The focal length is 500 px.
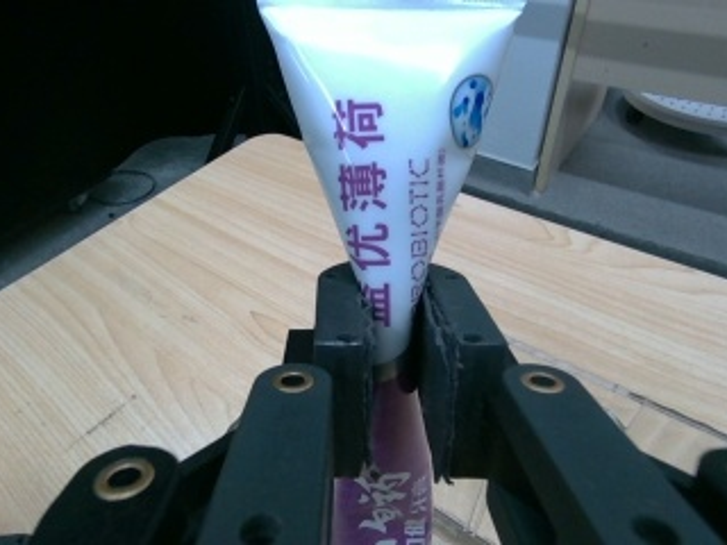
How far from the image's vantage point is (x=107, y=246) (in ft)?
1.16

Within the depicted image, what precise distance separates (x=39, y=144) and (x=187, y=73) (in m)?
0.50

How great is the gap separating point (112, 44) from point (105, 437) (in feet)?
4.53

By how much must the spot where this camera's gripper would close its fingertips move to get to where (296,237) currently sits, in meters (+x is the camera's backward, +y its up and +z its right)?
(-0.243, 0.032, -0.053)

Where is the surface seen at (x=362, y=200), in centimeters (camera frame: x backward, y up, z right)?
(-7.8, 1.1, 0.0)

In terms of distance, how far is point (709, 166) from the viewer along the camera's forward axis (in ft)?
4.85

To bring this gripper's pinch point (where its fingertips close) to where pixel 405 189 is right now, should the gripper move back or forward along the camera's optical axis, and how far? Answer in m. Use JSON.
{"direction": "back", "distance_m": 0.035}

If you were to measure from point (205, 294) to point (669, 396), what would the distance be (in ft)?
0.88

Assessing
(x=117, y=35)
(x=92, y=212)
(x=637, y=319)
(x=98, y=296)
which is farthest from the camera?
(x=92, y=212)

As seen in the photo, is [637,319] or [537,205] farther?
[537,205]

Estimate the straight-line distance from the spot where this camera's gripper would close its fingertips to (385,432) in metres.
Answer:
0.03

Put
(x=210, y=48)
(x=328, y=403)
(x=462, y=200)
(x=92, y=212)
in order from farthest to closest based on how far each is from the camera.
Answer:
(x=210, y=48)
(x=92, y=212)
(x=462, y=200)
(x=328, y=403)

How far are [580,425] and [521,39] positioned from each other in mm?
1331

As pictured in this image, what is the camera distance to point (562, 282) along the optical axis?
0.31m

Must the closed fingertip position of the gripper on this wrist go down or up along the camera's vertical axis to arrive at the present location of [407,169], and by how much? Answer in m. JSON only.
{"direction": "up", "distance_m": 0.022}

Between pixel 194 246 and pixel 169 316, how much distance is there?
0.07m

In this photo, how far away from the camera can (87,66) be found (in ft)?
4.17

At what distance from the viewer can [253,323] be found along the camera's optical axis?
0.29 metres

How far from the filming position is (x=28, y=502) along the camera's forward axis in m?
0.22

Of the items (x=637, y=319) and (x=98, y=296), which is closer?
(x=637, y=319)

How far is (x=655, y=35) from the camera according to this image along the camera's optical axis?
1.06 meters

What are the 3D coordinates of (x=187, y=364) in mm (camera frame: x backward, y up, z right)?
(-272, -51, -99)

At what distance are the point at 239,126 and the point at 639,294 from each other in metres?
1.28

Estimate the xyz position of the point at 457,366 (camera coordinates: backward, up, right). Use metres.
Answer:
(-0.075, -0.014, 0.014)

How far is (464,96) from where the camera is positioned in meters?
0.07

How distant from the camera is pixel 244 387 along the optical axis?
0.26 m

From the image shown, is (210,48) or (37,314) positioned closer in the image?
(37,314)
